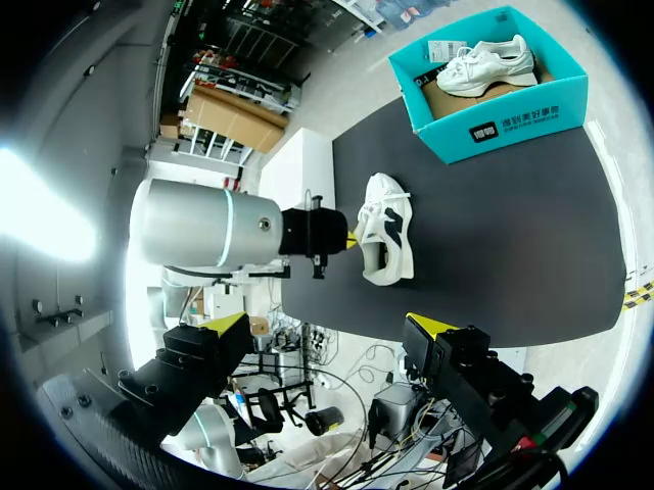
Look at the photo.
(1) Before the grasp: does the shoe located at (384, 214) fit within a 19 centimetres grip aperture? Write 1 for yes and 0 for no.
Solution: 1
